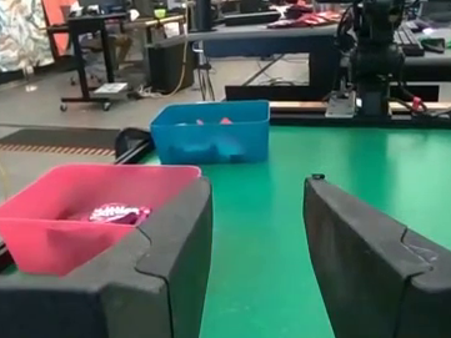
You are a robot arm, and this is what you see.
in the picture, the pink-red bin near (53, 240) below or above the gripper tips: below
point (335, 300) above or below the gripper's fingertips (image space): below
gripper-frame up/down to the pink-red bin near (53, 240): down by 0.170 m
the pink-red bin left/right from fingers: left by 0.165 m
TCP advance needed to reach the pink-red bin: 0.211 m
